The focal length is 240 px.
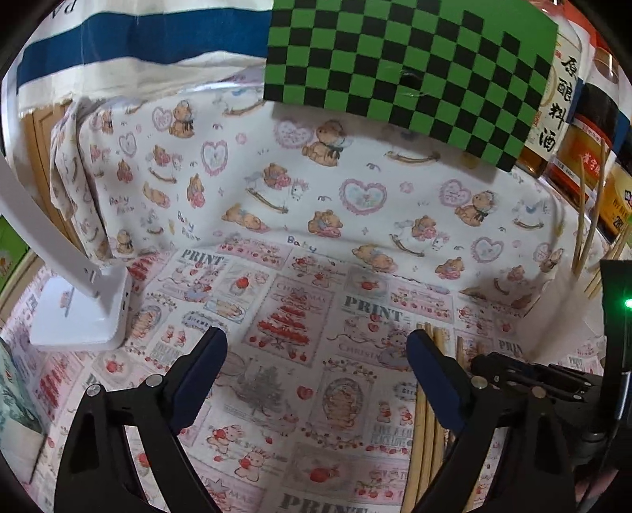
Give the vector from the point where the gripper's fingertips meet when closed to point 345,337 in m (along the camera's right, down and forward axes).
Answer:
(0.024, 0.023, 0.053)

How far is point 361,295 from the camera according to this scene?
0.215 m

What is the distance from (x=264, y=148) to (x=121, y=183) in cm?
21.7

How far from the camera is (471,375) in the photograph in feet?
0.543

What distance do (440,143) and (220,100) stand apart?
0.170m

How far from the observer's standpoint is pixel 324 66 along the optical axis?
10.5cm

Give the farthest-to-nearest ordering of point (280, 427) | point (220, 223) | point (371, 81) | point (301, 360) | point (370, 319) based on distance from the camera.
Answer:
1. point (220, 223)
2. point (370, 319)
3. point (301, 360)
4. point (280, 427)
5. point (371, 81)

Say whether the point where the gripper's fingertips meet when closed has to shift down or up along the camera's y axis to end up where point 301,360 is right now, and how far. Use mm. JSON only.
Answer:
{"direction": "down", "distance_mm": 35}

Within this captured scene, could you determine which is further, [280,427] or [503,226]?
[503,226]

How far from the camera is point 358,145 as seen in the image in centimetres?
15.7

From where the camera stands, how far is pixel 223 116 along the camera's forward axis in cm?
15.9

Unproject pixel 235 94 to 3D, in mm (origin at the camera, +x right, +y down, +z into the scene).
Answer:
(-61, -132, 148)

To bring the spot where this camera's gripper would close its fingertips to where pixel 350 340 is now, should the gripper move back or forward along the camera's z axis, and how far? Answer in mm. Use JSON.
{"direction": "forward", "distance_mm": 52}

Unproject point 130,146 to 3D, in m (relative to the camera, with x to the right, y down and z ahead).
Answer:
(-0.205, -0.130, 0.189)

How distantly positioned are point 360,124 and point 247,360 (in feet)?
0.600

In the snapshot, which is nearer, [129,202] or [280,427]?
[280,427]

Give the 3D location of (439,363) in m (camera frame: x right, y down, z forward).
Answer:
(0.048, 0.039, 0.079)

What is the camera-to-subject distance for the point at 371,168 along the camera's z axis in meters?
0.166

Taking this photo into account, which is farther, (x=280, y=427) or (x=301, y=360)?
(x=301, y=360)

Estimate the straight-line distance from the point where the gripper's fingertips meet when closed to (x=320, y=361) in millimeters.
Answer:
51

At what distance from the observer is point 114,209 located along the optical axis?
9.11 inches

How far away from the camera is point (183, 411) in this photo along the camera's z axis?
0.063 meters

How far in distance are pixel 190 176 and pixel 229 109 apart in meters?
0.081

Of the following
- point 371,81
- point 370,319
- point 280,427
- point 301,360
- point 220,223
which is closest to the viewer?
point 371,81

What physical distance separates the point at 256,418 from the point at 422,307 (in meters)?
0.174

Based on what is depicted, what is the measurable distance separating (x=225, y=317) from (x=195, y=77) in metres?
0.231

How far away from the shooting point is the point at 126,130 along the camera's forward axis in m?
0.174
